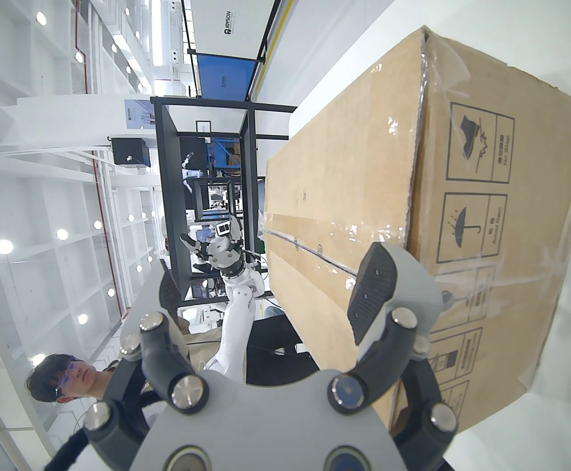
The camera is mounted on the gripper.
Out of the spot at pixel (223, 15) and the spot at pixel (88, 96), closest to the camera is the spot at pixel (223, 15).
The camera depth at the spot at pixel (229, 145) is 3.40 m.
The spot at pixel (232, 153) sits 3.43 m from the camera.
